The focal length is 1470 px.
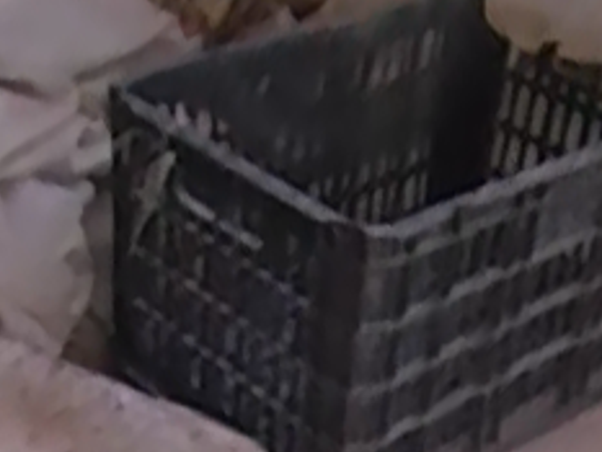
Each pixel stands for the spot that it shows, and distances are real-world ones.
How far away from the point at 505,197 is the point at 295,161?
437mm

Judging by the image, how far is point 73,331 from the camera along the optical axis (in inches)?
59.84

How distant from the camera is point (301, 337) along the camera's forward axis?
4.040 feet

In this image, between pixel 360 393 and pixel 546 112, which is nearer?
pixel 360 393

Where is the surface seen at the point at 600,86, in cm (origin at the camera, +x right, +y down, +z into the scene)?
(31.4, -14.7, 155.5)

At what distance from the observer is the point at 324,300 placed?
1.17 metres

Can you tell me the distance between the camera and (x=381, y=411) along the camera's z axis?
1200mm

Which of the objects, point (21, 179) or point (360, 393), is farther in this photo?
point (21, 179)

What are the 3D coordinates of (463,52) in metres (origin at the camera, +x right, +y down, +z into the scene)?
(0.182, -0.194, 1.654)

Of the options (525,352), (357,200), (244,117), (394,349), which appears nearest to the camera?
(394,349)

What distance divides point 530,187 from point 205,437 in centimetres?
34.9

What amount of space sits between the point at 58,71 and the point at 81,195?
324mm

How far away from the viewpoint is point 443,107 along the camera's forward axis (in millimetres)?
1678

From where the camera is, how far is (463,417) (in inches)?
50.90

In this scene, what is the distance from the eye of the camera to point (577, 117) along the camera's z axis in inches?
61.21

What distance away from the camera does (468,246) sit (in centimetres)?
117.2

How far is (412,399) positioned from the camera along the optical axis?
1222 millimetres

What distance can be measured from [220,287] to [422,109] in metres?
0.44

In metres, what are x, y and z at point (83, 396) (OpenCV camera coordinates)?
(-0.195, 0.154, 1.319)

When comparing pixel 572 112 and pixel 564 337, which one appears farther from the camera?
pixel 572 112

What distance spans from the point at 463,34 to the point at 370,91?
0.14 metres

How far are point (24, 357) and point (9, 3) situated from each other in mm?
618

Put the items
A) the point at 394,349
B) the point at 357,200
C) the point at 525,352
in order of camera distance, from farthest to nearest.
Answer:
the point at 357,200, the point at 525,352, the point at 394,349
